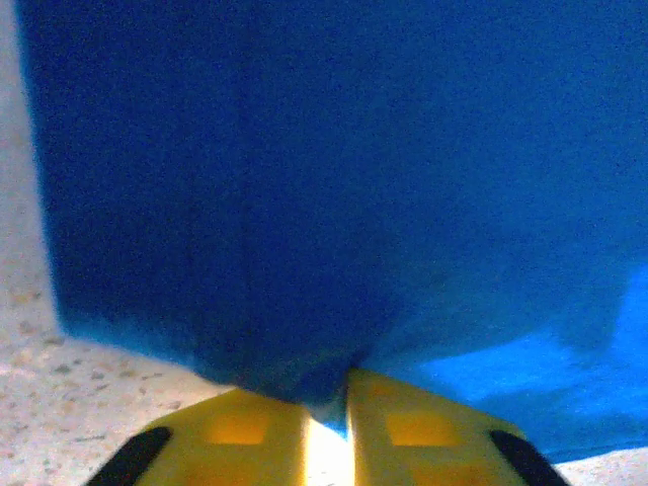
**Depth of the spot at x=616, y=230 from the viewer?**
8.8 cm

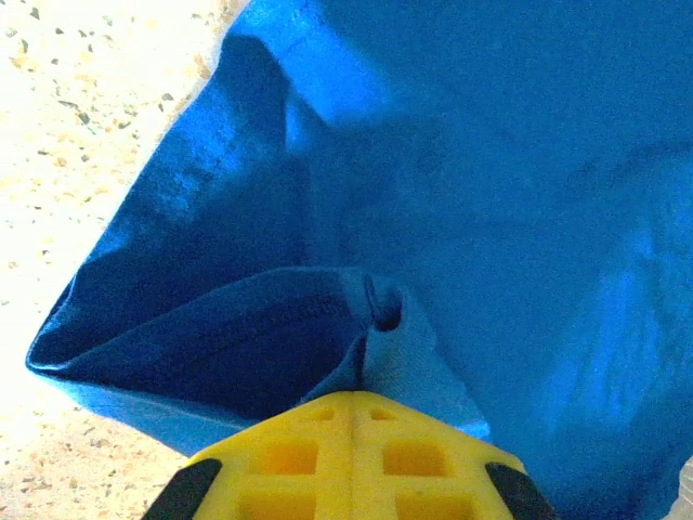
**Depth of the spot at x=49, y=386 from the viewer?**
13.9 cm

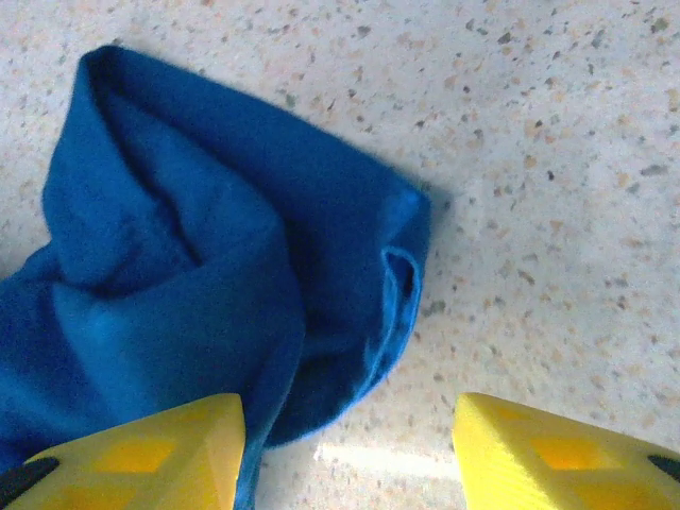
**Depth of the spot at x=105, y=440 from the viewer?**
7.0 cm

